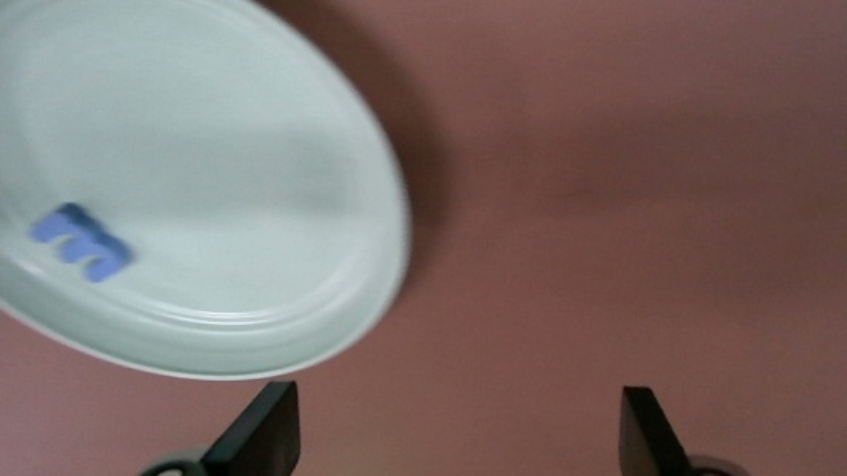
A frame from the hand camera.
lateral correction for the pale green plate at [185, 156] - left
the pale green plate camera depth - 0.24 m
